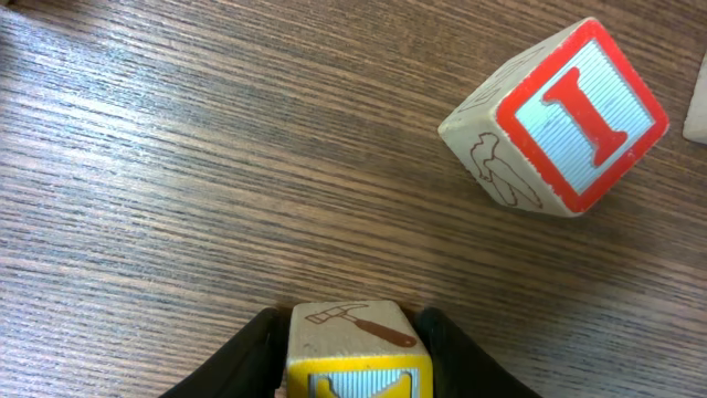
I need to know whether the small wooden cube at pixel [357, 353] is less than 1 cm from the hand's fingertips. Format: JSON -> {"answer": false}
